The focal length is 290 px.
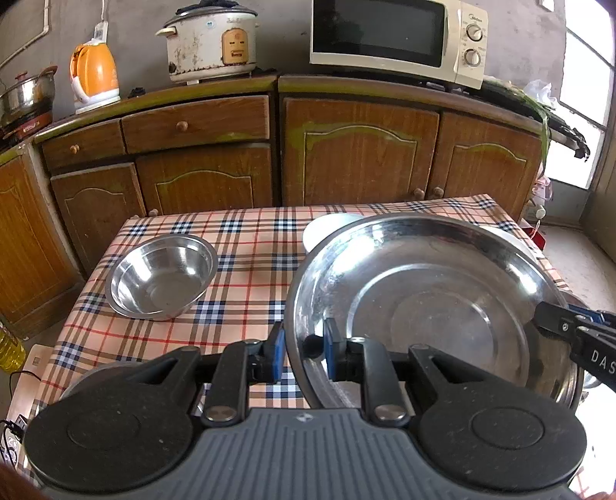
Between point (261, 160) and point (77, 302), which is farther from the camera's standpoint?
point (261, 160)

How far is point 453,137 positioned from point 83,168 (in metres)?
1.018

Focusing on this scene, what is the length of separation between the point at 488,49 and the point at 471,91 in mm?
442

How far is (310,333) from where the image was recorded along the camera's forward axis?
0.164m

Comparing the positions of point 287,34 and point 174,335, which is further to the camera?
point 287,34

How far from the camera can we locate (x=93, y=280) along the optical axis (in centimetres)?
39.4

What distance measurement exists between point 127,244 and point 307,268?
0.452 metres

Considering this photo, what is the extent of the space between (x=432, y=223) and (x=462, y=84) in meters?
0.645

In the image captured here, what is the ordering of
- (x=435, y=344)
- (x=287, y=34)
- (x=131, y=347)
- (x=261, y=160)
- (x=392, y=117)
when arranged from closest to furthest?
1. (x=435, y=344)
2. (x=131, y=347)
3. (x=392, y=117)
4. (x=261, y=160)
5. (x=287, y=34)

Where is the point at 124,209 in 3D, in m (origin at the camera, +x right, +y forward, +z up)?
(-0.530, 0.703, 0.157)

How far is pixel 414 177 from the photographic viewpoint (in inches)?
26.53

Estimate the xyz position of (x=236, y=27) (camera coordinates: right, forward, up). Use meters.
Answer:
(-0.189, 0.565, 0.638)

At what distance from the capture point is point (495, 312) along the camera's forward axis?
18.3cm

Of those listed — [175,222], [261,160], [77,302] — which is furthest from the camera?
[261,160]

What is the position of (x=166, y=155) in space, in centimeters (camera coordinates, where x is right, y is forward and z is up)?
(-35.5, 62.7, 27.1)

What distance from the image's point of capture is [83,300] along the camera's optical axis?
0.356 metres

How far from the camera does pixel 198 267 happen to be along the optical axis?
40.4 centimetres

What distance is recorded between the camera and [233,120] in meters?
0.565

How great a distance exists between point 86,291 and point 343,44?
0.744 m

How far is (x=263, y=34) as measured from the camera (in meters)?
0.793

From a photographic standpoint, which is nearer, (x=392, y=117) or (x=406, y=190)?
(x=392, y=117)

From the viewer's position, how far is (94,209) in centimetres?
69.7

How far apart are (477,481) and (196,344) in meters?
0.349
